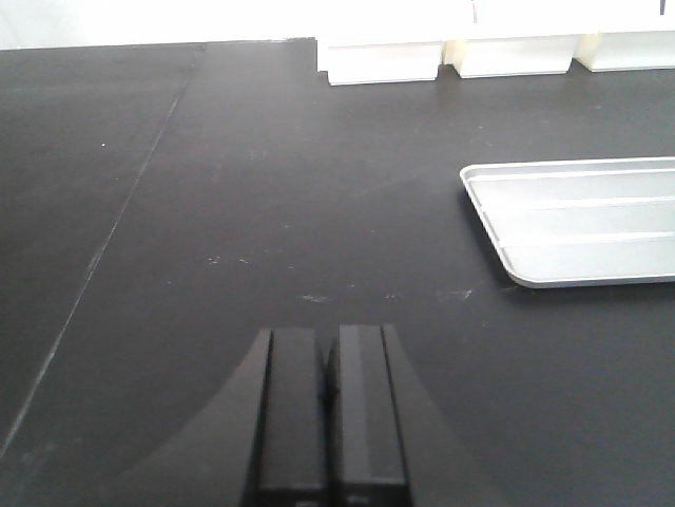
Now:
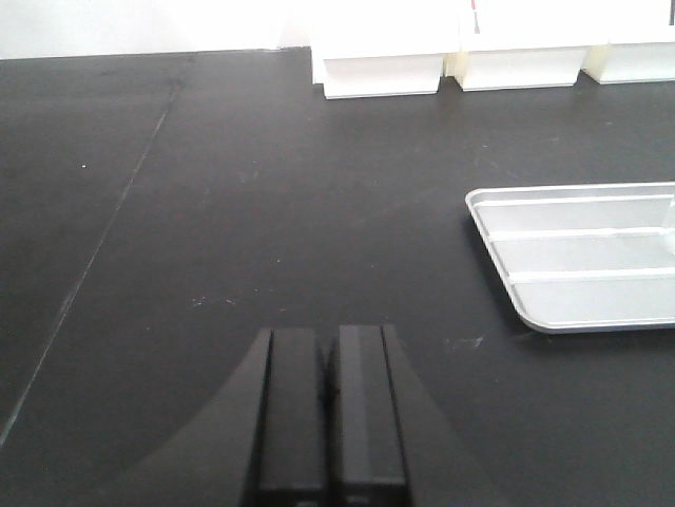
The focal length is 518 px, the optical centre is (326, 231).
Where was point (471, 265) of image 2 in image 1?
[464, 231]
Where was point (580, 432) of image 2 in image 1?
[557, 367]
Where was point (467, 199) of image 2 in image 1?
[461, 174]
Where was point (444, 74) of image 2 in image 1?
[443, 62]
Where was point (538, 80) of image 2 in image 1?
[533, 68]
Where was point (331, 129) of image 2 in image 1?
[335, 112]
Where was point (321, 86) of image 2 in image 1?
[325, 73]
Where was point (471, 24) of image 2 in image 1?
[470, 14]
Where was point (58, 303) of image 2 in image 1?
[86, 261]
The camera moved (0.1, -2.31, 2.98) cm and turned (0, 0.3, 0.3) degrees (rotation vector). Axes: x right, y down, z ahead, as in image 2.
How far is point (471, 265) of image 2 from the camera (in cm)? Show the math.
In image 1: (464, 231)
Lens distortion: small
Without the rotation = (464, 231) rotated by (0, -0.3, -0.3) degrees = (461, 230)
Parallax in y = 230 - 265 = -35 px
Pixels from centre = 230 - 231 = -1 px
Depth = (focal length · move down - pixels from centre · move ahead) / parallax = (518 · (-2.31) - (-1) · 2.98) / (-35) = (-1196.58 - (-2.98)) / (-35) = -1193.6 / (-35) = 34.1 cm
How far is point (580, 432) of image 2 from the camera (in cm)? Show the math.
In image 1: (557, 367)
Lens distortion: small
Without the rotation = (557, 367) rotated by (0, -0.3, -0.3) degrees = (554, 365)
Parallax in y = 365 - 432 = -67 px
Pixels from centre = 365 - 231 = 134 px
Depth = (focal length · move down - pixels from centre · move ahead) / parallax = (518 · (-2.31) - 134 · 2.98) / (-67) = (-1196.58 - 399.32) / (-67) = -1595.9 / (-67) = 23.8 cm
